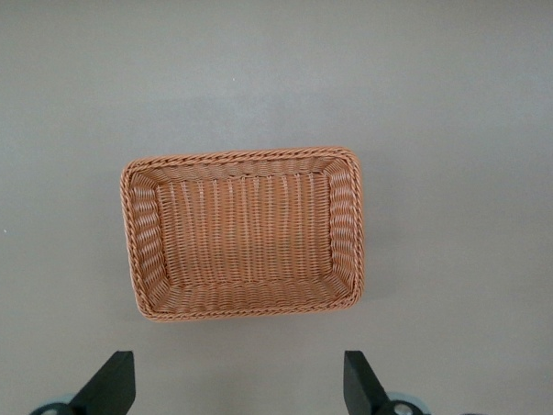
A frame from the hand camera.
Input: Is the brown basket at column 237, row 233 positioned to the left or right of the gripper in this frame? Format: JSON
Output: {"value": "left"}
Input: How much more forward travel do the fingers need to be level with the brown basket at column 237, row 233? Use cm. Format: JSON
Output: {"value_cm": 41.2}
